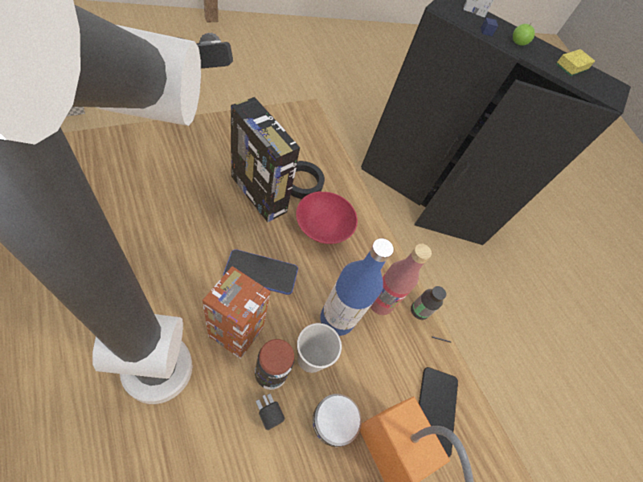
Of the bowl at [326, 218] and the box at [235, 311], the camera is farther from the bowl.
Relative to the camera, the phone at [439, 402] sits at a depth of 30.6 inches.
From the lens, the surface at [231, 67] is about 95.6 inches away.
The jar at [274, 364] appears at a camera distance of 25.3 inches.
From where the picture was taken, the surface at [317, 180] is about 39.7 inches away.
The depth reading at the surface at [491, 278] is 78.0 inches.
